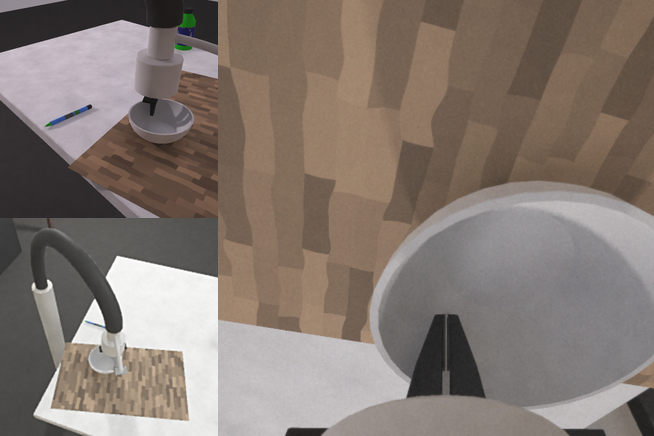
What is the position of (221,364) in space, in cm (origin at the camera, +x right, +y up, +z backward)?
(-13.8, -9.4, -20.0)

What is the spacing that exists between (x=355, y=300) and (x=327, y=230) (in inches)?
1.80

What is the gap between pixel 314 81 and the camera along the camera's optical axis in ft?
0.35

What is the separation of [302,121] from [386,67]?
3.8 cm

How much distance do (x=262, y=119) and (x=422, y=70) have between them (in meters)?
0.06

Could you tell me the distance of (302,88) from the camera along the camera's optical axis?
0.11 metres

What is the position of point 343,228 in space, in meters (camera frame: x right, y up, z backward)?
(-0.042, -0.005, -0.141)

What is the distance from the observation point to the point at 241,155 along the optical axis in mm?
123

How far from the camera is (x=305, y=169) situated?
0.13m

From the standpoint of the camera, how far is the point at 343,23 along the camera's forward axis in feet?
0.32

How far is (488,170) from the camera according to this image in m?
0.12

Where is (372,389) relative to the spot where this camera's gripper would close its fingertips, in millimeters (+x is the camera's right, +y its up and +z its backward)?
(-49, -73, -70)

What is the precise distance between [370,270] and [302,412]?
0.16m

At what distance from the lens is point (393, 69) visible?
0.10 metres

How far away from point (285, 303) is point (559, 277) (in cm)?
14.4

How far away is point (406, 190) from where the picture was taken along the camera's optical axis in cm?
12.9

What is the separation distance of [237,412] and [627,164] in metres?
0.30

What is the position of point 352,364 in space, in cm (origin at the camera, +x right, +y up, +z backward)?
(-5.3, -9.4, -19.7)

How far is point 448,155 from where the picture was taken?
0.12m
